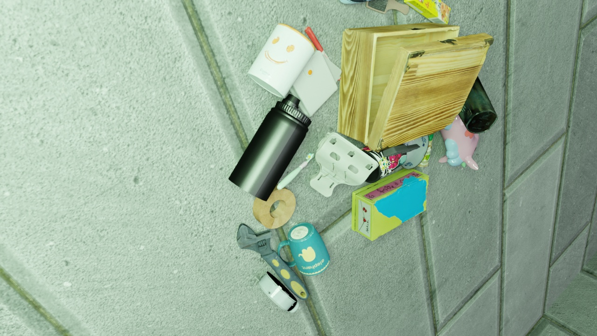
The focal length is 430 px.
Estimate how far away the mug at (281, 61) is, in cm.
76.9
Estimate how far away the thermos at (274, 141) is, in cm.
82.4
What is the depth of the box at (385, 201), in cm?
113.7
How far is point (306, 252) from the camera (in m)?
0.951
